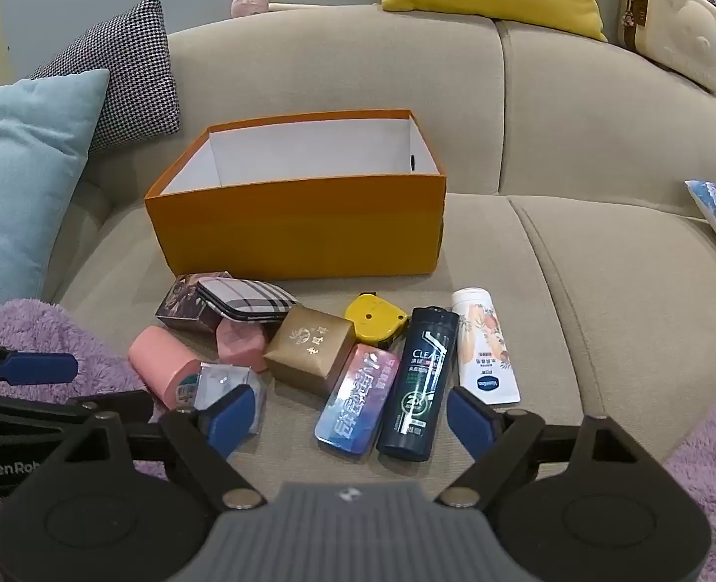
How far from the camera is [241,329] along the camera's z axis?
1.081 feet

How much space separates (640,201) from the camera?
0.552m

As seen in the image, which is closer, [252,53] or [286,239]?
[286,239]

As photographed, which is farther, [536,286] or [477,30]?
[477,30]

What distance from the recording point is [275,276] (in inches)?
16.27

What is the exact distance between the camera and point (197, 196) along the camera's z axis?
33.1 centimetres

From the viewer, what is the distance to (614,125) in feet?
1.651

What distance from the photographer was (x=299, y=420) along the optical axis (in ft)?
1.033

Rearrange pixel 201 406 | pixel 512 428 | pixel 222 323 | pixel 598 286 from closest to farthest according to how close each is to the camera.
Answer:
pixel 512 428
pixel 201 406
pixel 222 323
pixel 598 286

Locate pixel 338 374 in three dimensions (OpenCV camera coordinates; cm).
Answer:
(-1.7, 7.2, 31.9)

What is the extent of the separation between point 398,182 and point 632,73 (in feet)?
1.896

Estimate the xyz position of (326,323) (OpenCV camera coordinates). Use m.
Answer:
(-0.028, 0.028, 0.325)

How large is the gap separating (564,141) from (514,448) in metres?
0.622

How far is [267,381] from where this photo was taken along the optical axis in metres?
0.336

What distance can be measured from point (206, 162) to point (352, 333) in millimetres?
347

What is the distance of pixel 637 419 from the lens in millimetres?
287

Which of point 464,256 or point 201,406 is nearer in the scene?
point 201,406

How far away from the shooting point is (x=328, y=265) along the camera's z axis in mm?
404

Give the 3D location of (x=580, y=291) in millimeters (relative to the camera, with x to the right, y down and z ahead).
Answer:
(271, -1, 403)

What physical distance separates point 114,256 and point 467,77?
603mm

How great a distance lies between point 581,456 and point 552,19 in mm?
714

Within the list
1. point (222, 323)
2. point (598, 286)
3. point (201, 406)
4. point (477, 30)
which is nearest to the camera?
point (201, 406)

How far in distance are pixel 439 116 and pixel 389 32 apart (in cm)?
15.7
